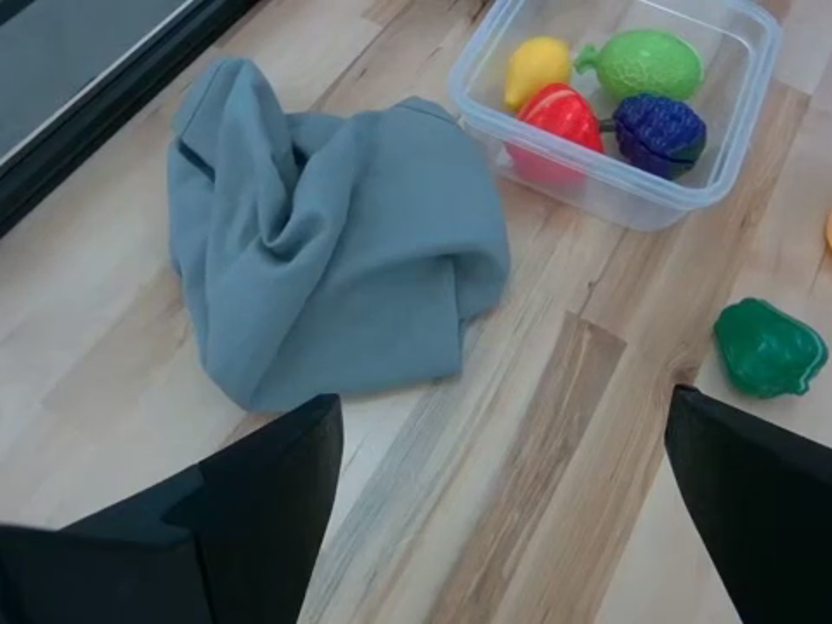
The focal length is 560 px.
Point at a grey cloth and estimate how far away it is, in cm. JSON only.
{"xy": [342, 248], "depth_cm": 29.2}
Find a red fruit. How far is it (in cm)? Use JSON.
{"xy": [557, 111], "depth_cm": 33.4}
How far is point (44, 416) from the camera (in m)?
0.297
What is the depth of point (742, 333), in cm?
30.9
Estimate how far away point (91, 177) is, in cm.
35.8
